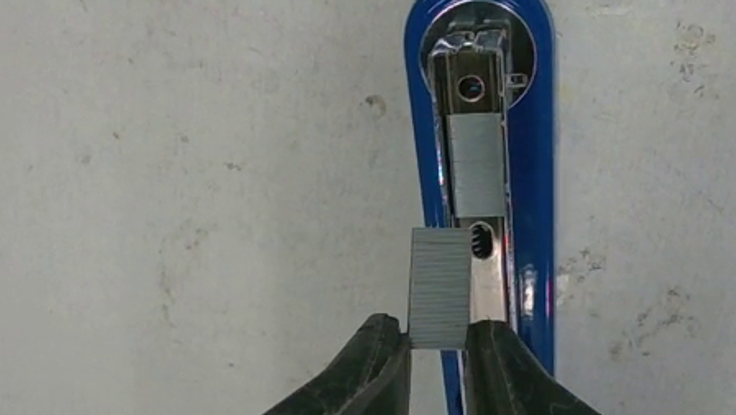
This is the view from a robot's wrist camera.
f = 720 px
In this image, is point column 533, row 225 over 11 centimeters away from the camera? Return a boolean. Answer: True
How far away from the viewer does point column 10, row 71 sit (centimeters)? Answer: 21.2 centimeters
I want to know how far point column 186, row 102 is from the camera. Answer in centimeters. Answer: 20.4 centimeters
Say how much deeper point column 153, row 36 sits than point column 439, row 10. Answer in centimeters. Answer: 2.7 centimeters
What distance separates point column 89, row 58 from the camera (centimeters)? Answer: 20.5 centimeters
